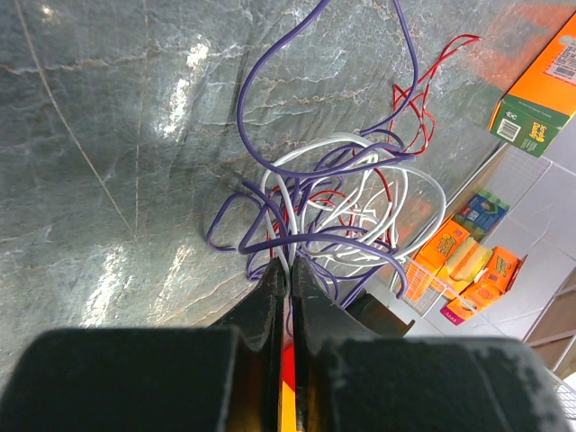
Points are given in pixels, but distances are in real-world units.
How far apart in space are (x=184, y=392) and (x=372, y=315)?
49.0 centimetres

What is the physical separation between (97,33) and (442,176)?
414mm

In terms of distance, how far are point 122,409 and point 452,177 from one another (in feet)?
1.640

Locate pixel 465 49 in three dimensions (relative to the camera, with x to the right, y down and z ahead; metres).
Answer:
(0.112, -0.109, 0.228)

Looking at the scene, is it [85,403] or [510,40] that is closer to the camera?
[85,403]

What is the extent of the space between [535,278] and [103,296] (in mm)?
854

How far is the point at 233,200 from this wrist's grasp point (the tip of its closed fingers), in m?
0.035

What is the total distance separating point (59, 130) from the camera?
0.080 m

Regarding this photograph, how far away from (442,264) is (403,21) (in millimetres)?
483

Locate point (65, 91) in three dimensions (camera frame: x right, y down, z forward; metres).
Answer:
(-0.050, -0.027, 0.076)

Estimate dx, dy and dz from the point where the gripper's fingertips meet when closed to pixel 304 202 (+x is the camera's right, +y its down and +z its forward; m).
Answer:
(0.008, -0.027, 0.023)

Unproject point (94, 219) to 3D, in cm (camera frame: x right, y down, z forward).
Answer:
(-5.7, 0.1, 10.1)

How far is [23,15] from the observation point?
0.209 ft

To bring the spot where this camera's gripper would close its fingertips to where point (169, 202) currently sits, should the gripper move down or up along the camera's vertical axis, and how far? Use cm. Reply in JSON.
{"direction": "up", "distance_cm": 2.4}

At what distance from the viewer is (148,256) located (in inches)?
5.04

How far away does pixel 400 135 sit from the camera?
0.237m

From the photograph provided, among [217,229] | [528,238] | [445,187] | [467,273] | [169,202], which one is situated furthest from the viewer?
[528,238]

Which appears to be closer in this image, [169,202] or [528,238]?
[169,202]

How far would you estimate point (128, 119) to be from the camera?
0.090m

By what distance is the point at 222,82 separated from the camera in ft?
0.343

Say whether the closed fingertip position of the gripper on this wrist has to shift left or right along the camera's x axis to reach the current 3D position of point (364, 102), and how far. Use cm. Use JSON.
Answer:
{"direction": "right", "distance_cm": 3.7}

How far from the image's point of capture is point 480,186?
66.0cm

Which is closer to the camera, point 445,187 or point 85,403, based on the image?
point 85,403

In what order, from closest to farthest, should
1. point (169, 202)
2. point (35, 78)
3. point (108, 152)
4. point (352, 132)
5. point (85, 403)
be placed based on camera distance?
point (85, 403) → point (35, 78) → point (108, 152) → point (169, 202) → point (352, 132)

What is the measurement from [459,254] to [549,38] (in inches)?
12.46

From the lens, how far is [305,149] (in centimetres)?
15.1

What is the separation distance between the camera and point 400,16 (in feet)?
0.492
